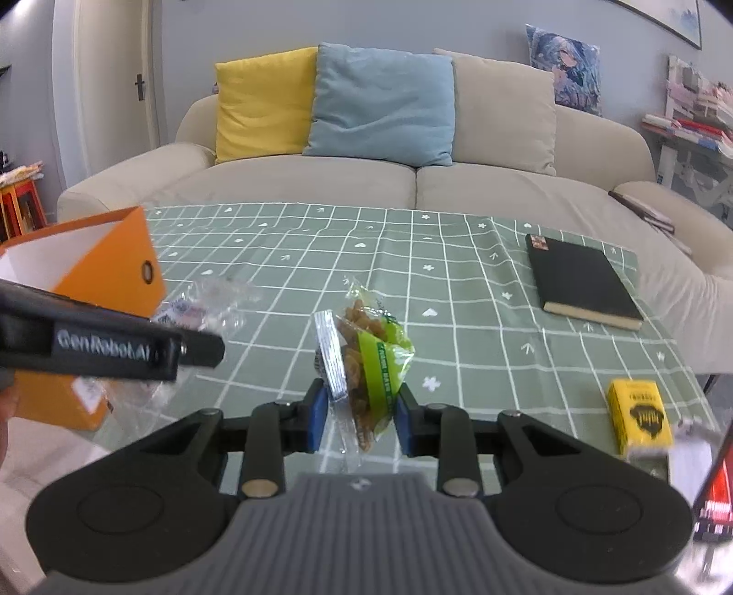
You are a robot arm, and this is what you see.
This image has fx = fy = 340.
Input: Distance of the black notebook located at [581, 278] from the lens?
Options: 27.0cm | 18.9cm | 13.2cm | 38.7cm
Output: 38.7cm
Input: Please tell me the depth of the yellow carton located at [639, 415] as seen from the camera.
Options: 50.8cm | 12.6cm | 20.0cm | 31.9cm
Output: 20.0cm
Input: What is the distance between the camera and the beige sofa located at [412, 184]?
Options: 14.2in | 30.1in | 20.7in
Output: 30.1in
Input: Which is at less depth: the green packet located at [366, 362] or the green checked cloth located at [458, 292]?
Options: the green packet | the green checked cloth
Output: the green packet
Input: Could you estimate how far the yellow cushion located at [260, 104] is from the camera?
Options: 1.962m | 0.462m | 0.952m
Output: 0.952m
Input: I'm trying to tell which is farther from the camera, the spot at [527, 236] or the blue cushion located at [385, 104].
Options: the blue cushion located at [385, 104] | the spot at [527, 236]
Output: the blue cushion located at [385, 104]
